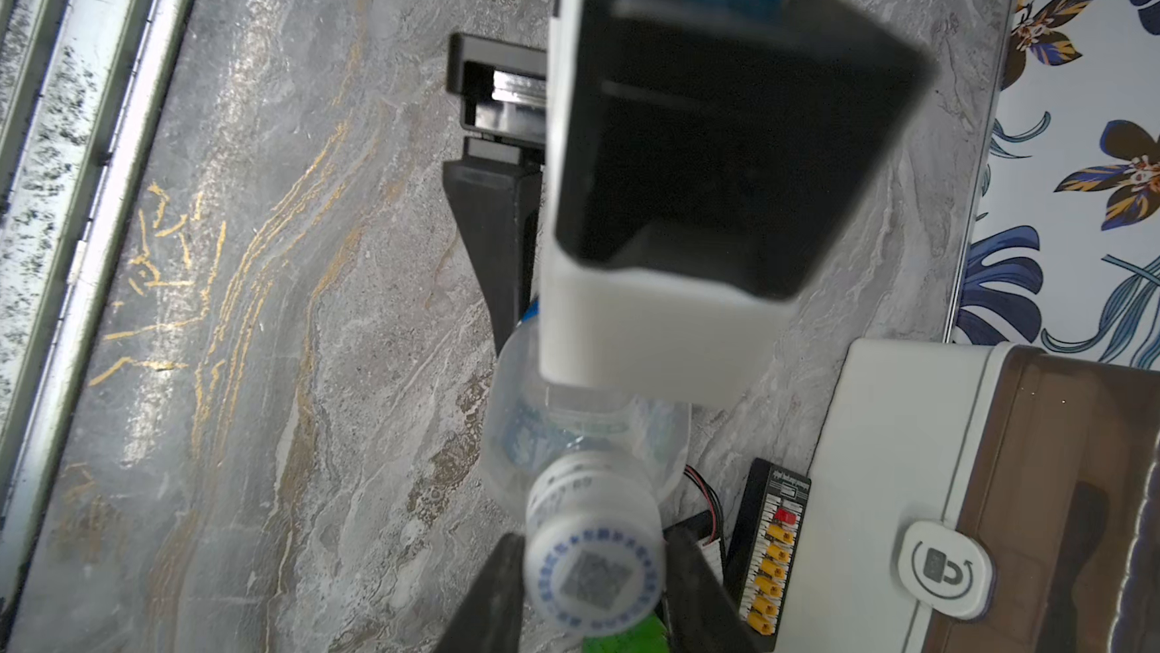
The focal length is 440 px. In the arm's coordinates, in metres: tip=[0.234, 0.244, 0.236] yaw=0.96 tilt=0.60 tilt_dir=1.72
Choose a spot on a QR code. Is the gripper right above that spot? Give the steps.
QR code: at (594, 579)
Spot straight below the gripper: (602, 559)
Gap right in the image ≈ -0.007 m
Gap up in the image ≈ 0.005 m (as if seen from straight overhead; perspective puts the point's pixel below the landing spot)
Image right, in the arm's axes = (cos(yaw), sin(yaw)) = (cos(0.96), sin(0.96)) = (0.574, 0.819)
Image up, in the arm's axes = (-sin(yaw), cos(yaw)) = (-0.819, 0.574)
Move = gap right · image right + gap up · image up = -0.007 · (0.574, 0.819) + 0.005 · (-0.819, 0.574) = (-0.008, -0.003) m
Target = tip + move = (0.234, 0.244) + (-0.008, -0.003) = (0.226, 0.241) m
Distance to move = √((-0.008)² + (-0.003)²) = 0.009 m
Lined up (within 0.02 m)? 0.009 < 0.02, so yes
